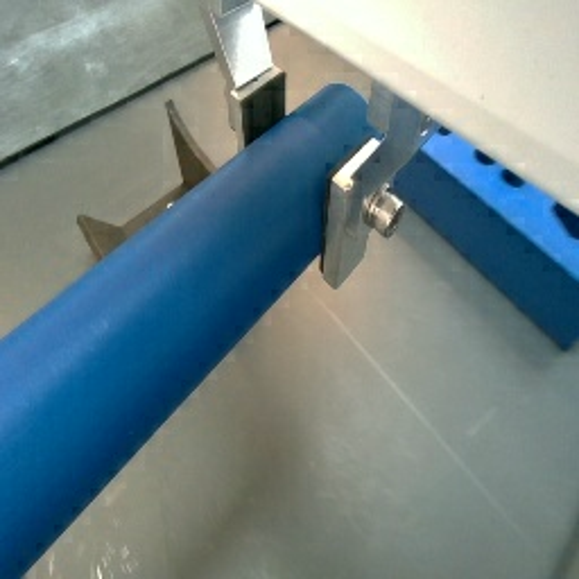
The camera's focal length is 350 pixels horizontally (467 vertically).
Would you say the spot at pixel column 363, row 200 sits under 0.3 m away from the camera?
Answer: Yes.
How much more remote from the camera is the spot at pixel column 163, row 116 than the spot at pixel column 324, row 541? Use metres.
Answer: Roughly 0.202 m.
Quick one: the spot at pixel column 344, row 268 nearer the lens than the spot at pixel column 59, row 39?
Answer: Yes.
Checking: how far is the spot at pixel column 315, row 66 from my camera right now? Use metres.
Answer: Roughly 0.468 m.
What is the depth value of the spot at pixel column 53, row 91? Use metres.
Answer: Roughly 0.397 m.
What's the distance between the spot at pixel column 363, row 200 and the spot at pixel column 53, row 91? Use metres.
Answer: Roughly 0.431 m.
